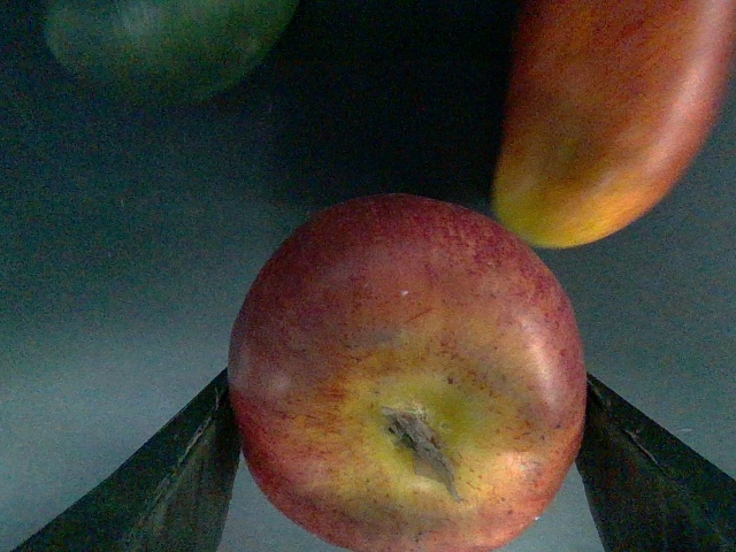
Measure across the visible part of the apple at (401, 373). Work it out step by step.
Physical size ≈ 6.3 cm
Edge pixels: (229, 373), (584, 373)
Apparent size = 584 - 229 = 355 px
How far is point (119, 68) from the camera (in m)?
0.135
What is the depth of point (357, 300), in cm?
7.2
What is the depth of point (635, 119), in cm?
12.7
